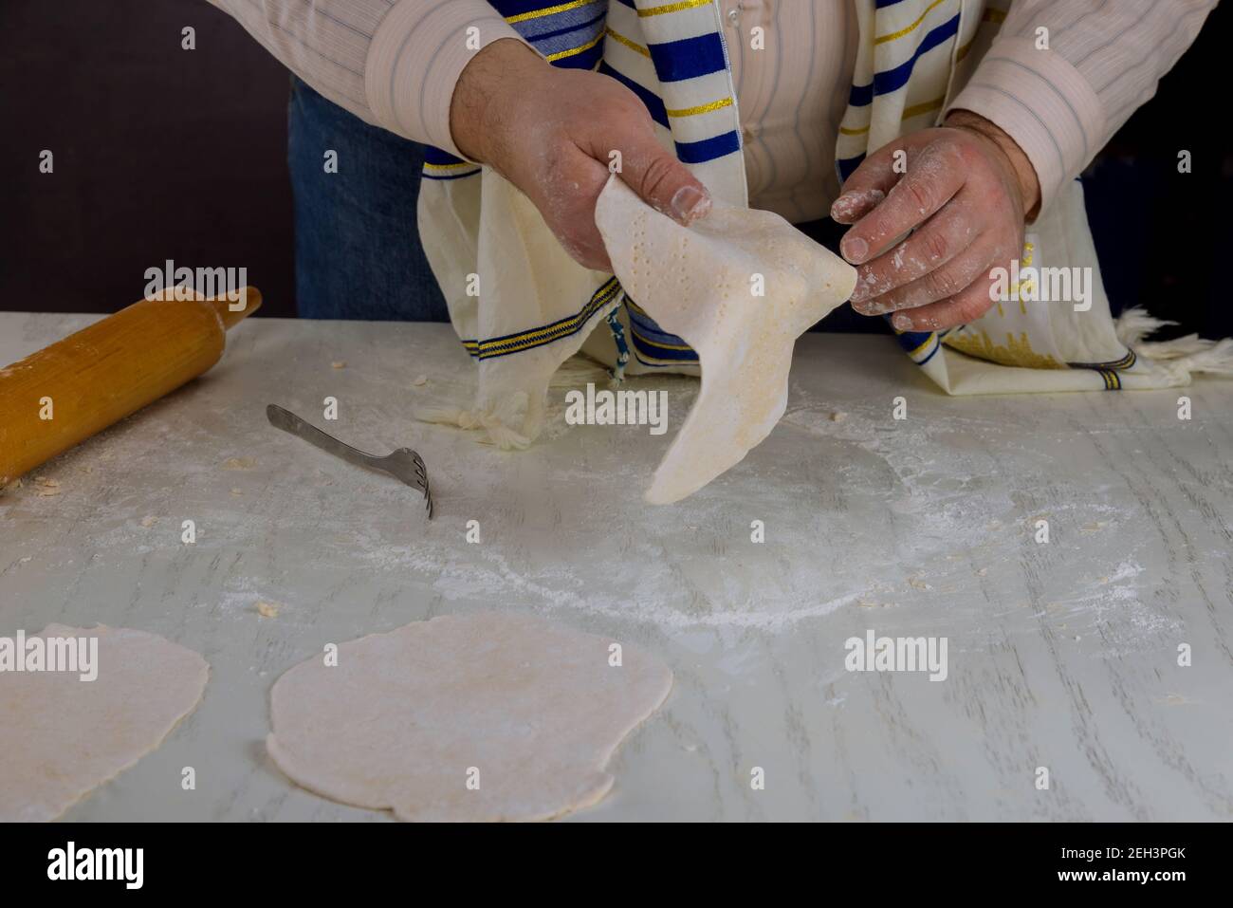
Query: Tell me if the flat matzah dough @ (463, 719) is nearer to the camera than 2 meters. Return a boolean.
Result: True
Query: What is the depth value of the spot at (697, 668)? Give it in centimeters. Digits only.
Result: 93.1
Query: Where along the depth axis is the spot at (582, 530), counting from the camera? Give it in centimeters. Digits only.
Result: 104.7
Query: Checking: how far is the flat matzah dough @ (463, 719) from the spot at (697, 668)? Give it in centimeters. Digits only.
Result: 11.5
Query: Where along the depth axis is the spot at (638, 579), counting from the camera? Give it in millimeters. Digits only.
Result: 1003
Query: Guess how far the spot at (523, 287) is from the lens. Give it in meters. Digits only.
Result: 1.141
